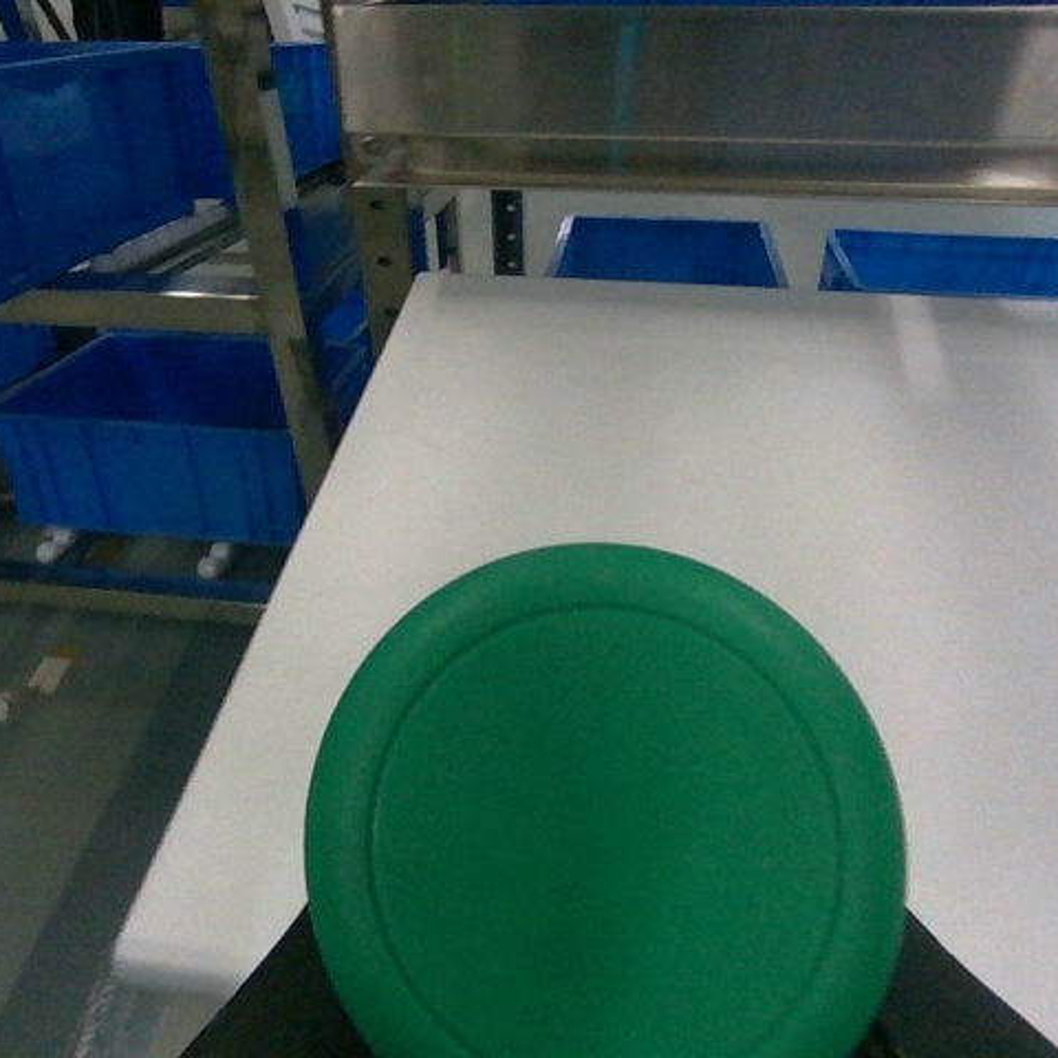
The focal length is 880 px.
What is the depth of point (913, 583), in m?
0.415
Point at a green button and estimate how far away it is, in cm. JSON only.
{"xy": [607, 805], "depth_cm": 6.4}
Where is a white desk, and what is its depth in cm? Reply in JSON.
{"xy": [812, 422], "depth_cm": 50.5}
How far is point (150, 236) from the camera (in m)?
0.958
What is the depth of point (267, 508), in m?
1.149
